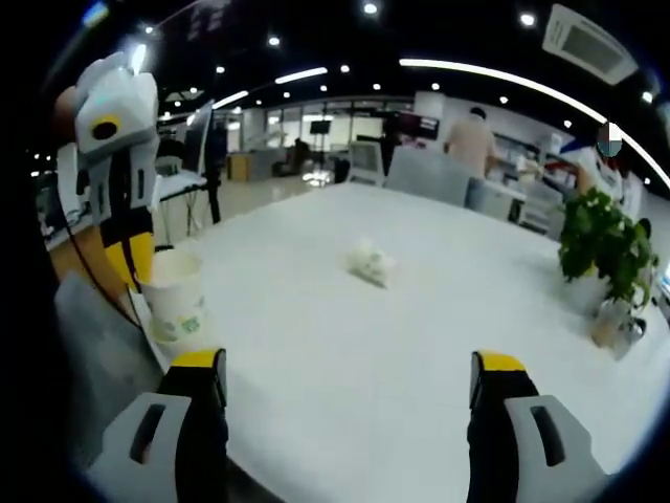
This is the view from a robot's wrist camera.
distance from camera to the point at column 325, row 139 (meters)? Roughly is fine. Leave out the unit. 5.25
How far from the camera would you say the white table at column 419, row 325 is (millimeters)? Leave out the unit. 324
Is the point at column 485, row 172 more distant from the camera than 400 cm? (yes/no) no
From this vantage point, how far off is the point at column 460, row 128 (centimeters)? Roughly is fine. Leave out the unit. 190
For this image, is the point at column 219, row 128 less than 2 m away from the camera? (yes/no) no
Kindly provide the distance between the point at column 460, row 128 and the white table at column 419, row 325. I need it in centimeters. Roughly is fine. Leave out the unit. 245
